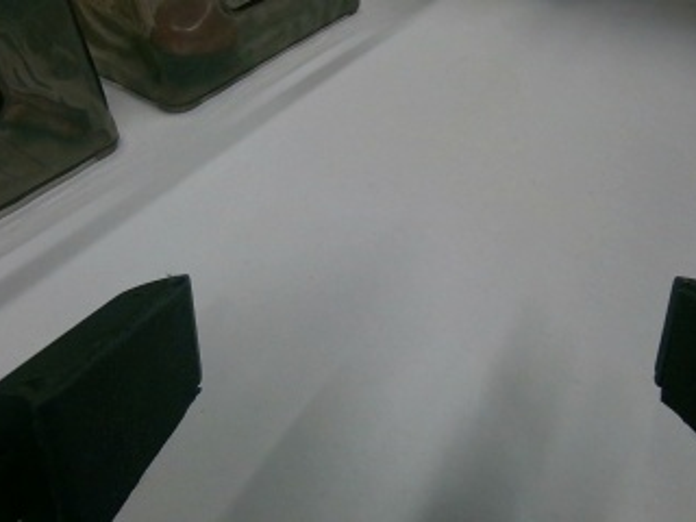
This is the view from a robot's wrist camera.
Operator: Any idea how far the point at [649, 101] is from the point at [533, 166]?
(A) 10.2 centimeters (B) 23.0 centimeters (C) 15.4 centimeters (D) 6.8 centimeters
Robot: A
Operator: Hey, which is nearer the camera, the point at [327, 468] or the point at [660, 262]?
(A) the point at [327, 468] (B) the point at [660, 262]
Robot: A
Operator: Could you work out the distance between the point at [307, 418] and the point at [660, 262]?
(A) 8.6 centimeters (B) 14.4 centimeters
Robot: B
